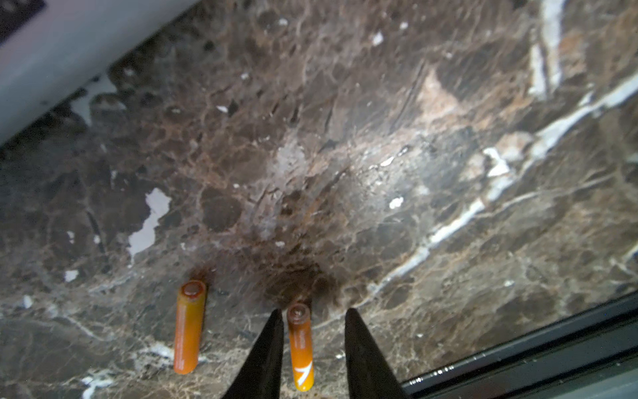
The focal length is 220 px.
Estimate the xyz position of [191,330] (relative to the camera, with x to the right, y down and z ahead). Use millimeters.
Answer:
(-51, 54, 94)

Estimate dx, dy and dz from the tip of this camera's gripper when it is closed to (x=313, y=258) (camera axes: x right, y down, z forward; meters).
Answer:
(0.001, -0.025, 0.001)

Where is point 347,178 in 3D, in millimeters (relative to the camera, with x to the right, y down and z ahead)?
(13, -5, 84)

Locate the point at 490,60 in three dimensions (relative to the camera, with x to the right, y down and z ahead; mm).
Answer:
(58, -40, 72)

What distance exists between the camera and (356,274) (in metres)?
0.099

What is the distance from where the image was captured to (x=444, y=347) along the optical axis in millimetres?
117

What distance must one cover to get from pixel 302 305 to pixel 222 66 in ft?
0.304

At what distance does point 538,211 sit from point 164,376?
191 mm

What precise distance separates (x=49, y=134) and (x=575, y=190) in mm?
194

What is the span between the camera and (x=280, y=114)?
75 mm

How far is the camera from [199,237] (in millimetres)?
89

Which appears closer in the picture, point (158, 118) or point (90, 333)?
point (158, 118)

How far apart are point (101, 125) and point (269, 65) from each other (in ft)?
0.193

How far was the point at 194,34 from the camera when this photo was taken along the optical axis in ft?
0.218

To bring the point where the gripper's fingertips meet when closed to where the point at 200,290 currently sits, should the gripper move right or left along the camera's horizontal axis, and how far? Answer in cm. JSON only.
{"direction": "left", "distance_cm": 4.5}

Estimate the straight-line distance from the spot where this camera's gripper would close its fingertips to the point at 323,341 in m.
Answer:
0.027

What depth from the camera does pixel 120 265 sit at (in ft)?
0.304

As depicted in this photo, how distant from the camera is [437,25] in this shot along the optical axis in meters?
0.068

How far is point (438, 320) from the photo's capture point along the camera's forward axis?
110 millimetres

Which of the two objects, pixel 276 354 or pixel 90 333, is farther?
pixel 90 333

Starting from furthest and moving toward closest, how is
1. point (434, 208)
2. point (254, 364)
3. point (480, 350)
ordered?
point (480, 350) → point (434, 208) → point (254, 364)

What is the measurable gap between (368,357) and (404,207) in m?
0.050

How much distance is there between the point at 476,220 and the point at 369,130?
59 millimetres

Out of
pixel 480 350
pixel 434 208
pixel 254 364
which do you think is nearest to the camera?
pixel 254 364

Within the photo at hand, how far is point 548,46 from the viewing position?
7.1 centimetres

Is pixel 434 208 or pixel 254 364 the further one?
pixel 434 208

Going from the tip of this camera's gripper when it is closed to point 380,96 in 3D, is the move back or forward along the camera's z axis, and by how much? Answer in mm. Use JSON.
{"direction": "back", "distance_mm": 20}
